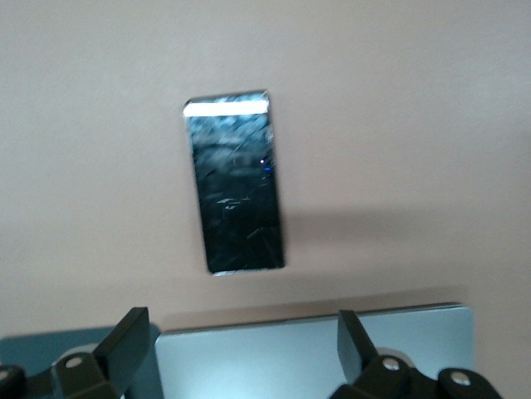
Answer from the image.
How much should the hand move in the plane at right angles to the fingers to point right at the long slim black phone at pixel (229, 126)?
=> left 2.1 centimeters, then up 11.0 centimeters
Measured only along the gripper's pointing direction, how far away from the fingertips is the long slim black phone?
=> 13.0 centimeters
